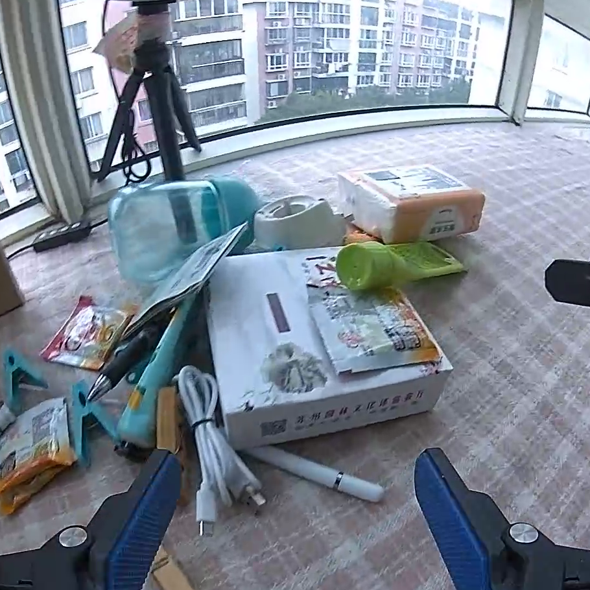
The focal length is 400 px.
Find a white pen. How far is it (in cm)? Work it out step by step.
Location: (325, 476)
Edges: (249, 448), (382, 497)
Apparent size = √((382 - 249)² + (497 - 448)²) = 142 px
Physical size ≈ 7.1 cm
Depth = focal length · physical size / apparent size = 400 · 7.1 / 142 = 20.0 cm
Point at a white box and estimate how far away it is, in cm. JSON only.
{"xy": [319, 356], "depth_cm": 19.5}
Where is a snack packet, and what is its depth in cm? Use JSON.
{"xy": [370, 322], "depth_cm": 20.8}
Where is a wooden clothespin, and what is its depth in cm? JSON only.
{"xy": [182, 589], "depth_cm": 14.6}
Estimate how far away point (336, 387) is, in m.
0.18
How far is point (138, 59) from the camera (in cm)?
25.2
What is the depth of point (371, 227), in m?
0.31
